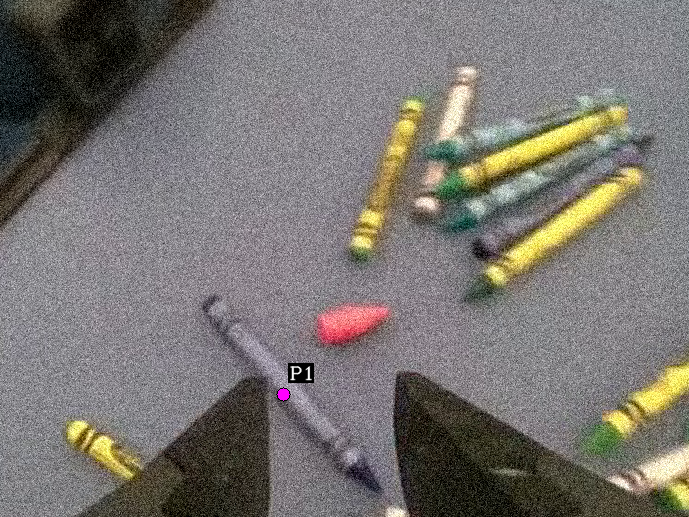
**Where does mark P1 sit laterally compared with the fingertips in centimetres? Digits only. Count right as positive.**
-0.7

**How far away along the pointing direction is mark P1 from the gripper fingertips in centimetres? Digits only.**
9.6

